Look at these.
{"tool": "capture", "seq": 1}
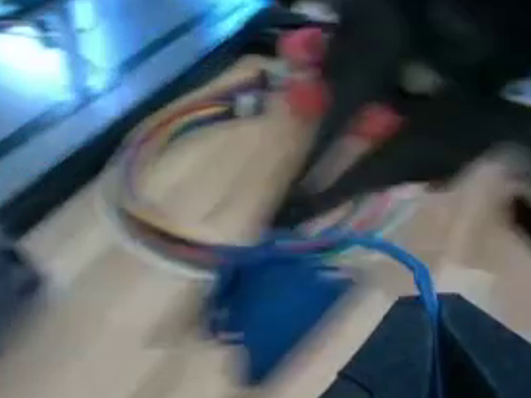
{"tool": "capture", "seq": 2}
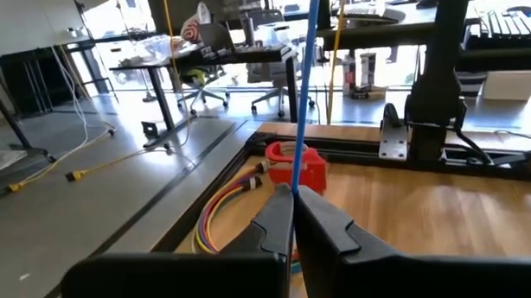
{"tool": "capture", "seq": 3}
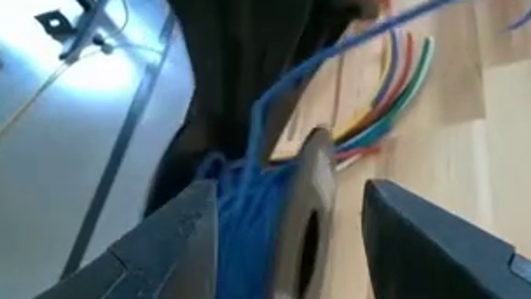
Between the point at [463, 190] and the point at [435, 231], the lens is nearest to the point at [435, 231].
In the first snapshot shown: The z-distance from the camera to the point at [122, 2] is 3219 mm.
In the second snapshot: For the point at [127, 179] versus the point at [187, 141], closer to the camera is the point at [127, 179].
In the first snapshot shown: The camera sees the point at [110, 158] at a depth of 543 mm.
